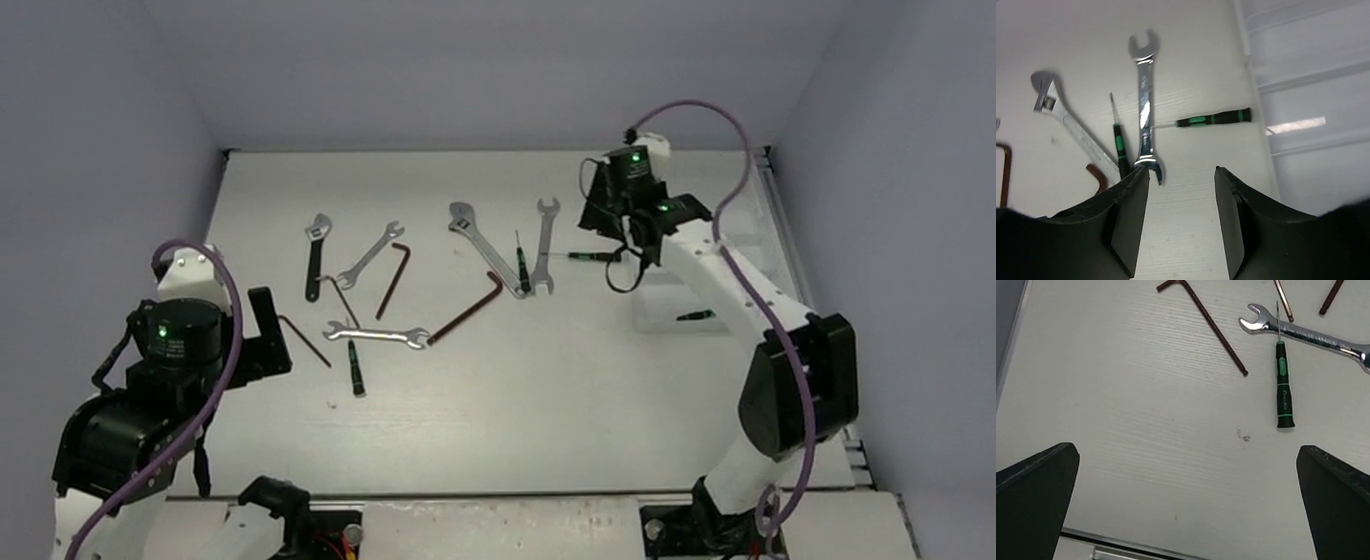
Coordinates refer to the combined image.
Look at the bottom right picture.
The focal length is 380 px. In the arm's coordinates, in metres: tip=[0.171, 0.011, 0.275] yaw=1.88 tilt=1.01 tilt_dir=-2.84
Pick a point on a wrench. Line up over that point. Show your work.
Wrench: pixel (1319, 338)
Where the gripper would land: (1195, 454)
Offset right in the picture ≈ 0.141 m
Offset up in the picture ≈ 0.132 m
Picture right, in the arm's axes = (cos(yaw), sin(yaw)) = (cos(1.88), sin(1.88)) = (-0.304, 0.953)
Picture up, in the arm's axes = (-sin(yaw), cos(yaw)) = (-0.953, -0.304)
Move = offset right * picture right + offset up * picture up = 0.141 * (-0.304, 0.953) + 0.132 * (-0.953, -0.304) = (-0.169, 0.094) m
Goal = tip + move = (0.171, 0.011) + (-0.169, 0.094) = (0.002, 0.105) m
Distance to move = sqrt((-0.169)^2 + 0.094^2) = 0.193 m
Lined up before the move (within 0.02 m)? 0.193 >= 0.02, so no
